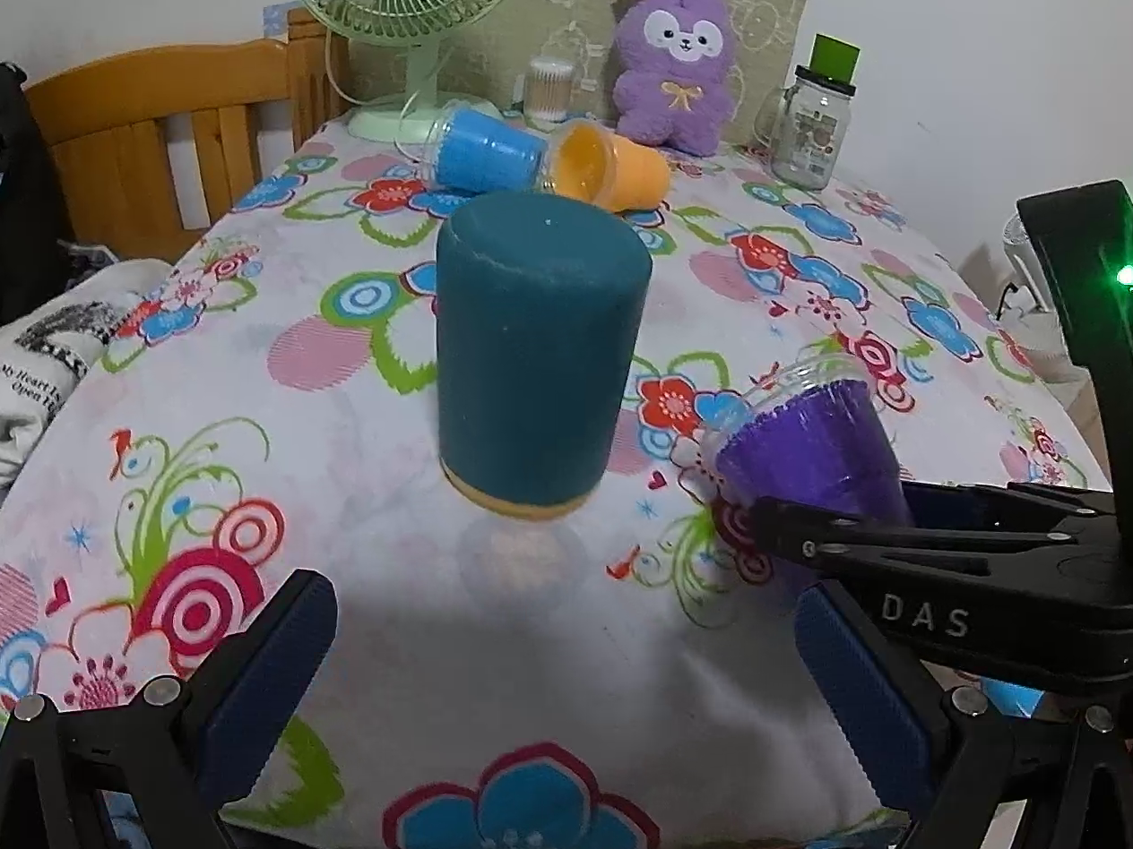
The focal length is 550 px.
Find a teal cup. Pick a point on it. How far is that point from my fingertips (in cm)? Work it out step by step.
Where the fingertips would meet: pixel (560, 560), depth ≈ 13.1 cm
Teal cup: pixel (536, 353), depth ≈ 14.9 cm
Ahead = object depth - fingertip depth = 14.9 - 13.1 = 1.8 cm
Right of the fingertips ≈ -0.7 cm
Down from the fingertips ≈ -5.2 cm
Straight-line distance = √(ahead² + right² + down²) = √(1.8² + (-0.7)² + (-5.2)²) = 5.5 cm
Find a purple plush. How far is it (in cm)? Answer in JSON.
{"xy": [675, 66], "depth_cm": 50.2}
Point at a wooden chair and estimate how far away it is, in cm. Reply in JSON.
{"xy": [155, 142], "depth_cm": 55.9}
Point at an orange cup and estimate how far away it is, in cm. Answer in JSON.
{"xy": [612, 165], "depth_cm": 35.2}
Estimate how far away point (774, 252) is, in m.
0.402
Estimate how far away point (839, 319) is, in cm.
34.4
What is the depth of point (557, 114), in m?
0.592
